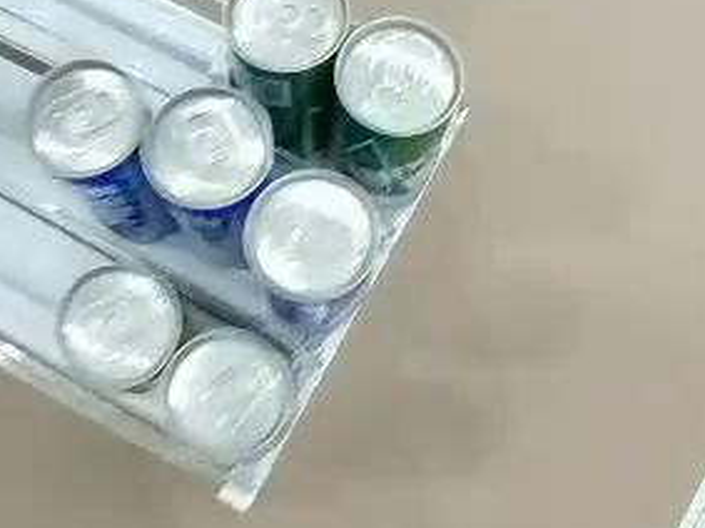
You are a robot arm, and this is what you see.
Looking at pixel x=447, y=439 and the can tops at x=315, y=235, what sits nearer the lens is the can tops at x=315, y=235.
In this photo, of pixel x=407, y=402 and pixel x=118, y=295, the more distant one is pixel x=407, y=402.
The range from the camera to pixel x=135, y=205 is 0.40 meters.
The distance separating pixel x=135, y=205 and the can tops at x=315, y=235 is roughly 0.10 meters.
Between pixel x=359, y=325 and pixel x=407, y=402, the distance is 0.05 meters.
From the lens, pixel x=359, y=481 is about 0.47 meters away.
